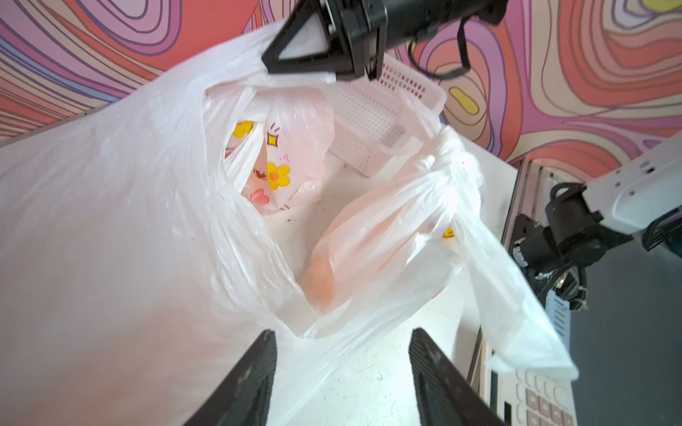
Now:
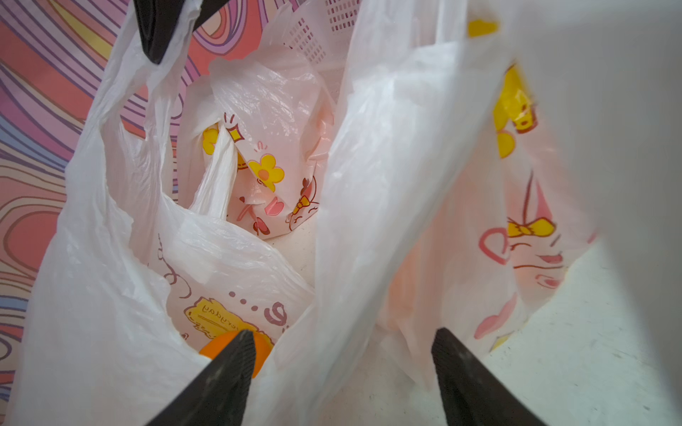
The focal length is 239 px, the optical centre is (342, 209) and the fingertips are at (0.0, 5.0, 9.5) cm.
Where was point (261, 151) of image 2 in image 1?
[284, 161]
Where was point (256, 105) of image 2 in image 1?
[297, 130]
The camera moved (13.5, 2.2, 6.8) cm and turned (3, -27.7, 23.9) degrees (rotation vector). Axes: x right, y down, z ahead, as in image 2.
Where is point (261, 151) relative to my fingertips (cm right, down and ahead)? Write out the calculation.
Same point in image 1: (284, 161)
Lens distortion: small
With the camera's turn undone = (284, 161) rotated by (-3, 27.7, -23.9) degrees = (387, 177)
Shift in x = 387 - 261 = 126 px
Pixels from centre = 387 - 342 = 45 px
Depth = (focal length · move right - pixels from centre · move ahead) / shift = (239 · 13.5 - 45 · 6.8) / 126 = (3226.5 - 306) / 126 = 2920.5 / 126 = 23.2 cm
Right of the camera ≈ -7.8 cm
Down from the camera ≈ -5.3 cm
Offset = (right, down, depth) - fingertips = (-7.8, -5.3, 23.2) - (0.0, 5.0, 9.5) = (-7.8, -10.3, 13.7) cm
Between the fingers? no
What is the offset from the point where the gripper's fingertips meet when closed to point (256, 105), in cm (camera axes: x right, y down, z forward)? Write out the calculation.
Same point in image 1: (297, 130)
Lens distortion: small
With the camera's turn undone = (297, 130) rotated by (-3, 27.7, -23.9) degrees = (386, 144)
Shift in x = 386 - 256 = 130 px
Pixels from centre = 386 - 342 = 44 px
Depth = (focal length · move right - pixels from centre · move ahead) / shift = (239 · 13.5 - 44 · 6.8) / 130 = (3226.5 - 299.2) / 130 = 2927.3 / 130 = 22.5 cm
Right of the camera ≈ -8.1 cm
Down from the camera ≈ -9.2 cm
Offset = (right, down, depth) - fingertips = (-8.1, -9.2, 22.5) - (0.0, 5.0, 9.5) = (-8.1, -14.2, 13.0) cm
Between the fingers? no
